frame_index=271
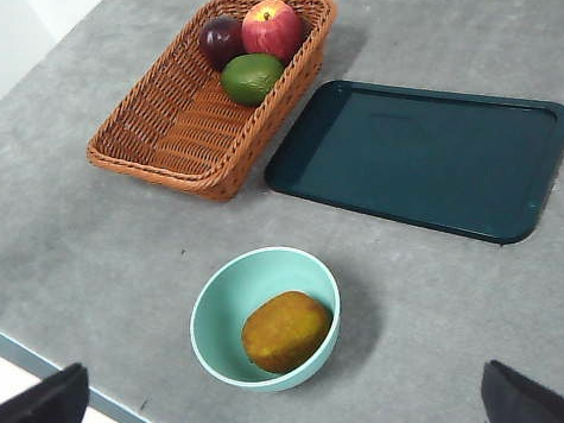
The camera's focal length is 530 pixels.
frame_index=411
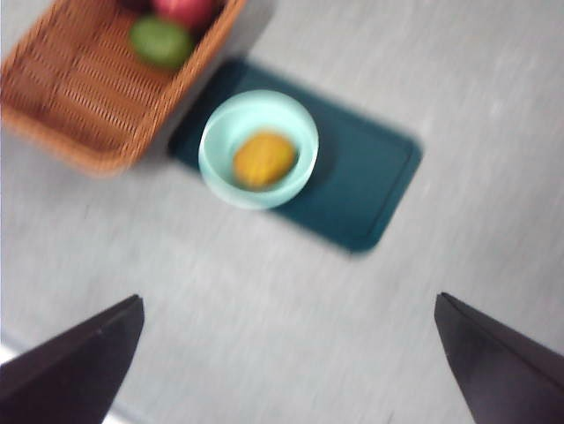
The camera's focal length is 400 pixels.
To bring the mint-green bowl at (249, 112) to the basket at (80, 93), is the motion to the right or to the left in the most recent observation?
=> left
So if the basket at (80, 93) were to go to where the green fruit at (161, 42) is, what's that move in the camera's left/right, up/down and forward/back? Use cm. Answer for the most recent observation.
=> 10.9 to the right, 4.5 up, 3.7 back
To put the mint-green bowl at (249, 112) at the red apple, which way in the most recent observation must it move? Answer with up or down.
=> up
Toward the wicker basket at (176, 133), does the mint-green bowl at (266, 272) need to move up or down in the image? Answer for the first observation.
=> up
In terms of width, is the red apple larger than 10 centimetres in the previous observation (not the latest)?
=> no
